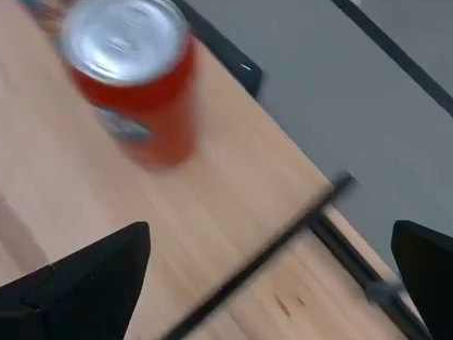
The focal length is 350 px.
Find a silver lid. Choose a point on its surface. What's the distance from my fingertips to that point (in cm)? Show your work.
Where the fingertips would meet: at (276, 234), depth ≈ 10.9 cm
Silver lid: at (123, 40), depth ≈ 16.3 cm
Forward = object depth − fingertip depth = 16.3 − 10.9 = 5.4 cm
Right of the fingertips ≈ -6.6 cm
Down from the fingertips ≈ -8.1 cm
Total distance = √(forward² + right² + down²) = √(5.4² + (-6.6)² + (-8.1)²) = 11.8 cm
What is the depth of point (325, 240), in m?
0.407
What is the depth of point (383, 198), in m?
1.366
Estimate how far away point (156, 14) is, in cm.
16.9
